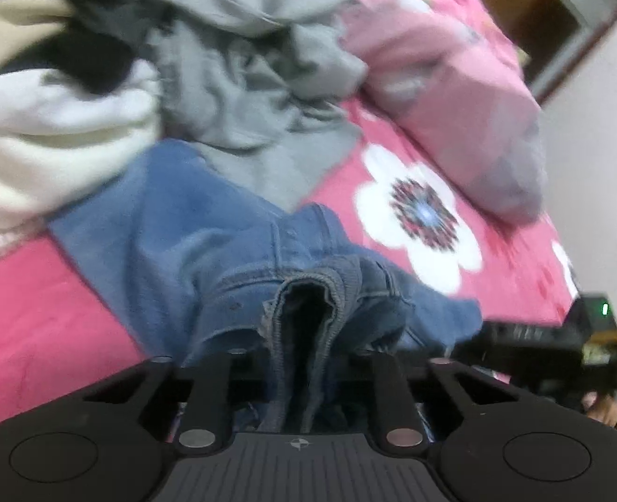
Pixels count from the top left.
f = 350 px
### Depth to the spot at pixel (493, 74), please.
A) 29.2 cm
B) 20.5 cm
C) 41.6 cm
C

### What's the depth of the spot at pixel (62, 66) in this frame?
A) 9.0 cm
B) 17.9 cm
B

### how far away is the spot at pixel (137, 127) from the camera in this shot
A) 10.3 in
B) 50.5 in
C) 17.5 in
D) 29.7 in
A

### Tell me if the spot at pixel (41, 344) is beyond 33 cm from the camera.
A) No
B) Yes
A

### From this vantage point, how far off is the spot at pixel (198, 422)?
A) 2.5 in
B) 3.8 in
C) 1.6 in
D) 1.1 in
A

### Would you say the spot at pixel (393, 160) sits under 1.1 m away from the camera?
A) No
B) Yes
B

